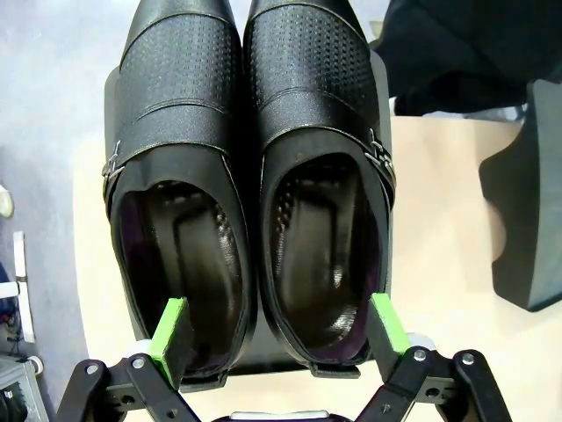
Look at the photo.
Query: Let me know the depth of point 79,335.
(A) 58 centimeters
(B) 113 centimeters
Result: B
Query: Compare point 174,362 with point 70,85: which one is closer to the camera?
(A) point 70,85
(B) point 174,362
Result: B
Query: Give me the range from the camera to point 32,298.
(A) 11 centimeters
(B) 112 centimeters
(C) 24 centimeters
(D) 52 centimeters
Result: B
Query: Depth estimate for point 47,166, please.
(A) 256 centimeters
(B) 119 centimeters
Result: B
